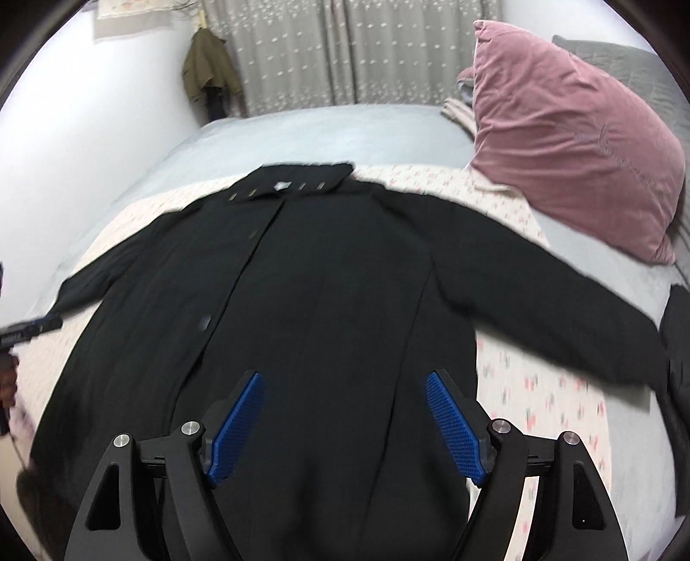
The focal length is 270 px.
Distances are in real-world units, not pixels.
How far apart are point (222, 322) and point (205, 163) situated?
2.385 ft

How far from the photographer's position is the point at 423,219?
1.218 ft

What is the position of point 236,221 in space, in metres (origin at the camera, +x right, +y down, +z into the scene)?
(-0.199, -0.148, 0.448)

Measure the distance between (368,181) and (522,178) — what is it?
309 millimetres

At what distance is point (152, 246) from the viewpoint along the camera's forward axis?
17.65 inches

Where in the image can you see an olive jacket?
(206,73)

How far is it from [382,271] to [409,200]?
0.148 m

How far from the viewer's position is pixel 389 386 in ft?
0.786

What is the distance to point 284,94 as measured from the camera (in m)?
1.803

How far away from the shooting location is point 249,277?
35.6 centimetres

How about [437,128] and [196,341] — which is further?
[437,128]

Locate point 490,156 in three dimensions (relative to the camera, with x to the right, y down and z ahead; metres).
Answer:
(0.297, -0.298, 0.426)

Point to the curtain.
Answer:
(337, 52)

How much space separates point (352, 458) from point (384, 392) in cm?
7.0

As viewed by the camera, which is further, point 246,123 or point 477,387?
point 246,123

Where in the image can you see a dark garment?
(682, 328)

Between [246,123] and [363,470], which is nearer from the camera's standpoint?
[363,470]

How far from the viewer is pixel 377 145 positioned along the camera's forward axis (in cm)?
63.6

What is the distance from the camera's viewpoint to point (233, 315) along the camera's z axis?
0.317 meters

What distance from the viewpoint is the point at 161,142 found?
4.763 feet
